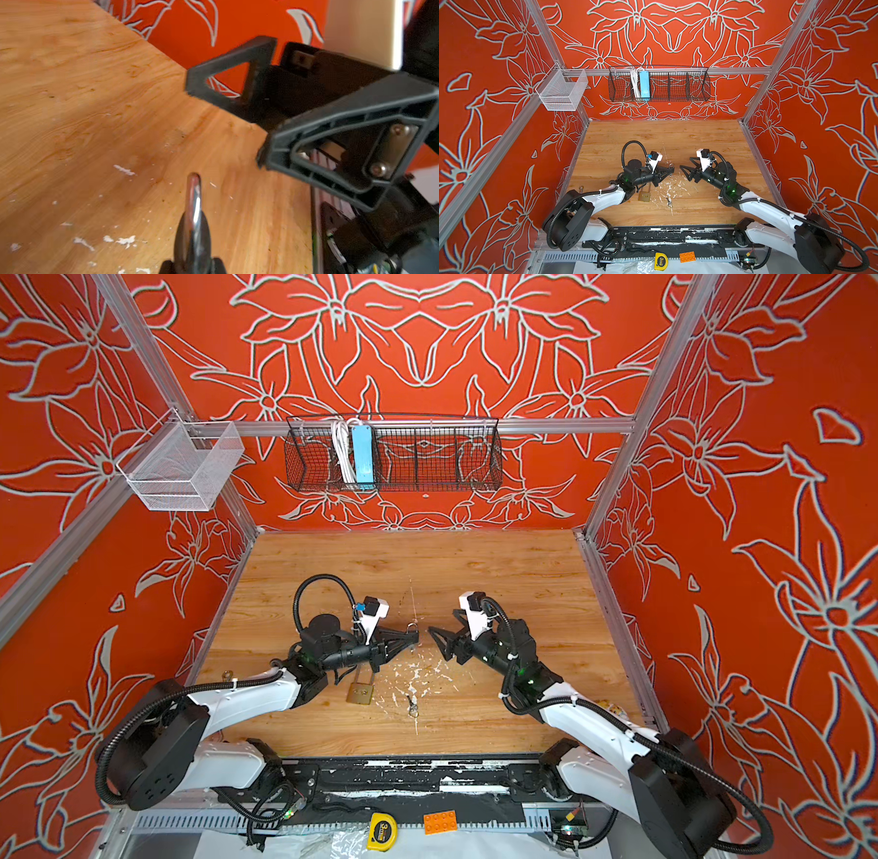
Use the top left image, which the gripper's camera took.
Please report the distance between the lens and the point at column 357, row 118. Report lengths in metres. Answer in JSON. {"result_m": 0.122}
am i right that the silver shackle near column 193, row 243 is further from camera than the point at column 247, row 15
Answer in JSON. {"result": false}
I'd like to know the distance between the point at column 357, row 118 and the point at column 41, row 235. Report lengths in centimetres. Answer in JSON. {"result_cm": 26.6}
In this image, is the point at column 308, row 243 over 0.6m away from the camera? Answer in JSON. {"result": false}
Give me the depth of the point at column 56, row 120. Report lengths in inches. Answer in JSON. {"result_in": 12.2}
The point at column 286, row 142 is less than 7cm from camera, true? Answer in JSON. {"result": false}
